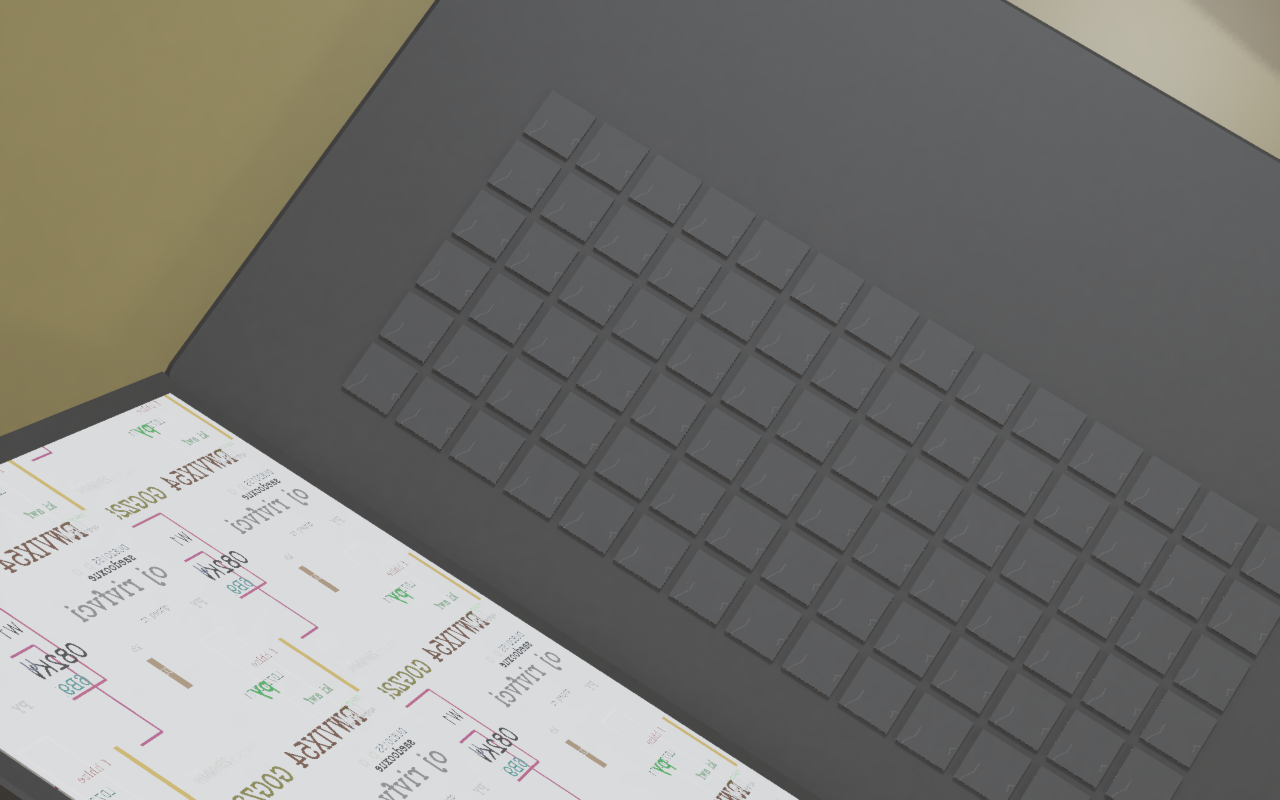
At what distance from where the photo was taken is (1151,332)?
78.0 cm

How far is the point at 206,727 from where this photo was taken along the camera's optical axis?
0.618m

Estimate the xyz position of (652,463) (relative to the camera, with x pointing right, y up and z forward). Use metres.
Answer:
(0.004, -0.018, 0.769)

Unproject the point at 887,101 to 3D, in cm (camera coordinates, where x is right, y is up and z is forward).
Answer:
(7.5, 9.0, 80.1)

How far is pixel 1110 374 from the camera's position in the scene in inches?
30.58

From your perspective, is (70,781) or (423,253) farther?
(423,253)

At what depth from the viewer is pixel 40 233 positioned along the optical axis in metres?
0.804

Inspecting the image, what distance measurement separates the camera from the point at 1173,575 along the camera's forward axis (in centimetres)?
75.9

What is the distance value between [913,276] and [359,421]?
0.169m

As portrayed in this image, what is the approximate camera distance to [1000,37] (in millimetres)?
807

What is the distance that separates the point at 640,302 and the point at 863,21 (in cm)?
11.3

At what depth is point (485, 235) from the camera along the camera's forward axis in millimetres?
789

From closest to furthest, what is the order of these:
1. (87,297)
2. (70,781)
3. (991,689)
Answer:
(70,781) < (991,689) < (87,297)

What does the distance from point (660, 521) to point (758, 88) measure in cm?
13.8

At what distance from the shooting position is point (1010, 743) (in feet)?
2.451

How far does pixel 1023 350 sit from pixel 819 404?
62 millimetres

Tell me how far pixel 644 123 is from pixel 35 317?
19.2 centimetres

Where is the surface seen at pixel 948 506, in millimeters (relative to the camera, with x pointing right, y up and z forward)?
(89, -31, 765)

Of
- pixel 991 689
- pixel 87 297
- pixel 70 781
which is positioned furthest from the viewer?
pixel 87 297

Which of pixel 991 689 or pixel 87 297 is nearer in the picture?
pixel 991 689

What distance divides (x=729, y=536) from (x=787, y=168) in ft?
0.376

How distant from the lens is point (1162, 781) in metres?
0.743
